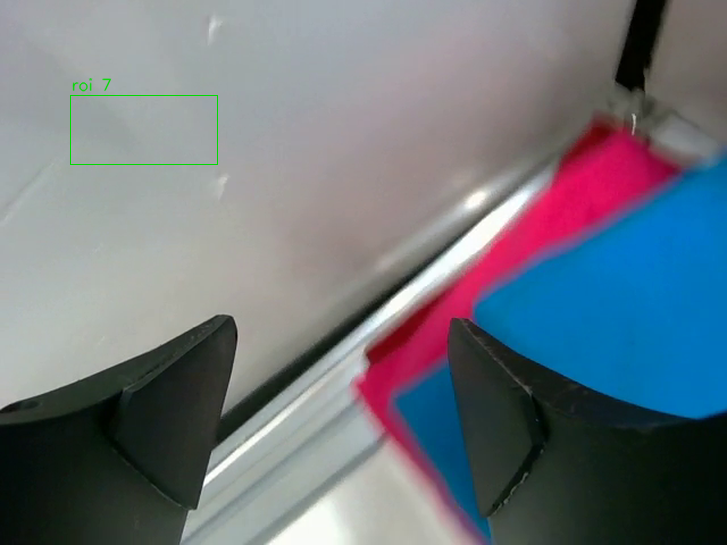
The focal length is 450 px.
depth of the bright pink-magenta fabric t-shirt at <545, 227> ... 0.211 metres.
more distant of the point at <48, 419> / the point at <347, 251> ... The point at <347, 251>.
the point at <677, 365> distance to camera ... 0.175 metres.
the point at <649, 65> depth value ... 0.230 metres.
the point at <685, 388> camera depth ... 0.172 metres.
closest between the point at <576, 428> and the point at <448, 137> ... The point at <576, 428>.
